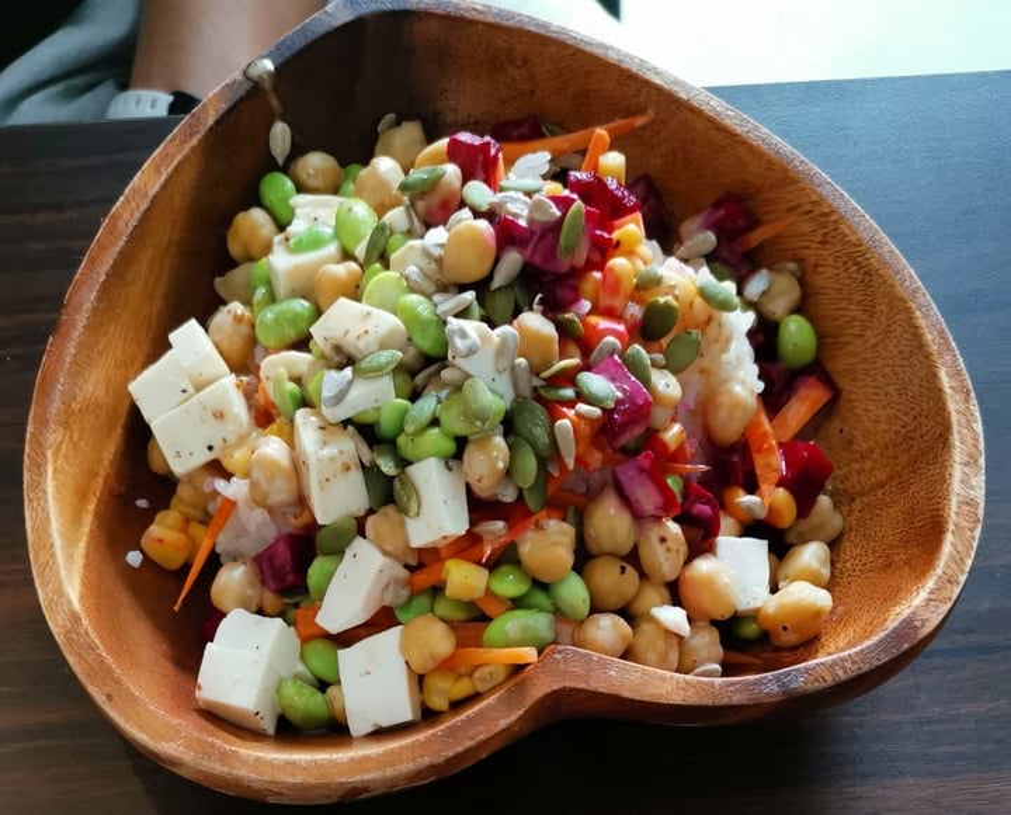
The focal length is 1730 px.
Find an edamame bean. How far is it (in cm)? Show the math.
Position in the image: (520, 630)
Edges: (482, 634), (555, 626)
Span in the image = √((555 - 482)² + (634 - 626)²) = 73 px
Real span ≈ 1.3 cm
Depth = focal length × real span / span in the image = 1730 × 1.3 / 73 = 30.8 cm
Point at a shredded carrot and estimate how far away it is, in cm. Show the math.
Position in the image: (573, 138)
Edges: (503, 155), (652, 120)
Span in the image = √((652 - 503)² + (155 - 120)²) = 153 px
Real span ≈ 3.2 cm
Depth = focal length × real span / span in the image = 1730 × 3.2 / 153 = 36.2 cm
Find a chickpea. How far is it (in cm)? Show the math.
Position in the image: (795, 613)
Edges: (765, 631), (829, 593)
Span in the image = √((829 - 765)² + (631 - 593)²) = 74 px
Real span ≈ 1.4 cm
Depth = focal length × real span / span in the image = 1730 × 1.4 / 74 = 32.7 cm
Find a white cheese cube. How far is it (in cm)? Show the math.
Position in the image: (329, 468)
Edges: (306, 408), (346, 514)
Span in the image = √((346 - 306)² + (514 - 408)²) = 113 px
Real span ≈ 2.1 cm
Depth = focal length × real span / span in the image = 1730 × 2.1 / 113 = 32.2 cm
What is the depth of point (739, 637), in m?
0.329
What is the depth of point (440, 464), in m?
0.307
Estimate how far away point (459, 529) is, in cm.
30.7
